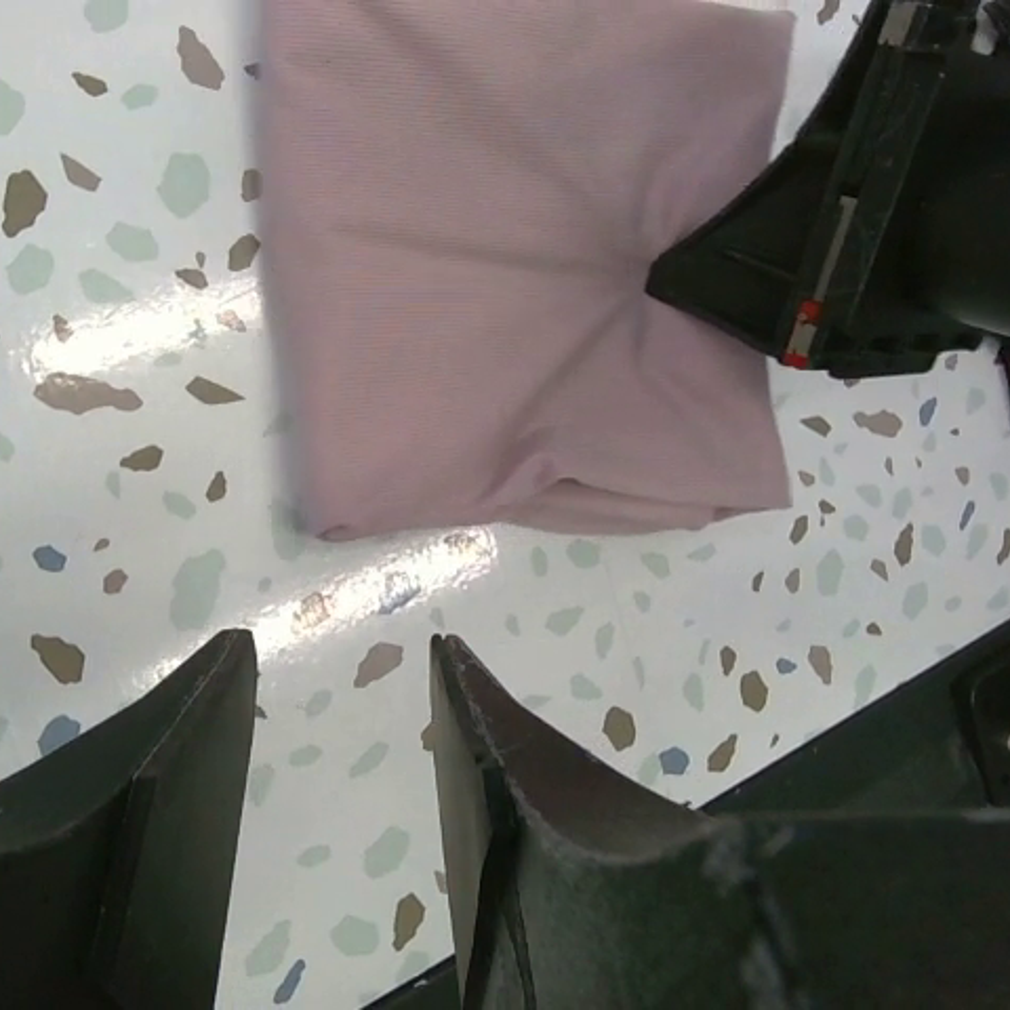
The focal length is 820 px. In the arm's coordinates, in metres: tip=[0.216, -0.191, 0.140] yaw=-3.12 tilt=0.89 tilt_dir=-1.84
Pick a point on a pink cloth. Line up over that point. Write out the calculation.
Pink cloth: at (482, 167)
Going straight down, the gripper lands at: (222, 583)
Gap right in the image ≈ 0.091 m
Gap up in the image ≈ 0.148 m
Image right, in the arm's axes = (cos(yaw), sin(yaw)) = (cos(-3.12), sin(-3.12)) = (-1.000, -0.022)
Image up, in the arm's axes = (-sin(yaw), cos(yaw)) = (0.022, -1.000)
Move = gap right × image right + gap up × image up = 0.091 × (-1.000, -0.022) + 0.148 × (0.022, -1.000) = (-0.088, -0.150) m
New position = tip + move = (0.216, -0.191) + (-0.088, -0.150) = (0.128, -0.341) m
Distance to move = √((-0.088)² + (-0.150)²) = 0.174 m
Lined up to begin with (within 0.02 m)? 0.174 ≥ 0.02, so no
